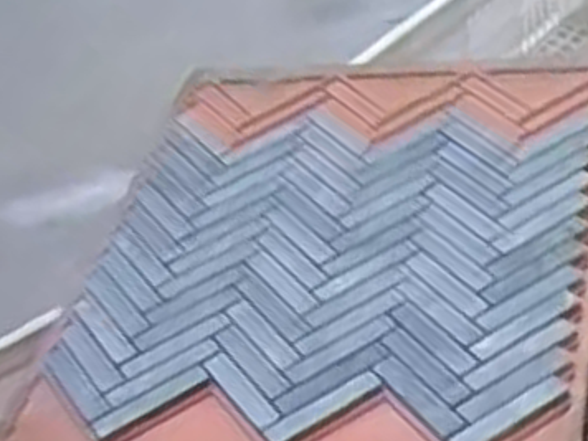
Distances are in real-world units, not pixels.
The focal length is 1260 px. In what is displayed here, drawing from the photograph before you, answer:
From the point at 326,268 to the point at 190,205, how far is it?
3.75 inches

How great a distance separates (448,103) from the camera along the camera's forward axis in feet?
2.63

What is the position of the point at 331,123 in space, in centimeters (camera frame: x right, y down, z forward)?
(2.4, -6.1, 79.7)

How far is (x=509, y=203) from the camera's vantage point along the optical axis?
718 millimetres

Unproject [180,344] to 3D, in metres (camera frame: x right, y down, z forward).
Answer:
(-0.060, 0.065, 0.665)

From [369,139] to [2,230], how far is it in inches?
27.83

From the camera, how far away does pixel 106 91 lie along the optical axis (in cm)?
172.6

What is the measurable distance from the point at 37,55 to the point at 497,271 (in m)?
1.04

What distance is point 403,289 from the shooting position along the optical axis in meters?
0.67

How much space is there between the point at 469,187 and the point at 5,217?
2.556 feet

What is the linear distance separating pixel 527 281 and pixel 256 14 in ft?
3.79

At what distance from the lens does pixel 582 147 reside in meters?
0.74

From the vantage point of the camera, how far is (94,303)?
0.68 meters

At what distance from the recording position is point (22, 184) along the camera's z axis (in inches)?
62.45

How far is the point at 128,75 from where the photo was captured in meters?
1.73

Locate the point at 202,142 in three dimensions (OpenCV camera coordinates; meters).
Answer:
(-0.056, -0.047, 0.782)

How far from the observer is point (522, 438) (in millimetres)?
592
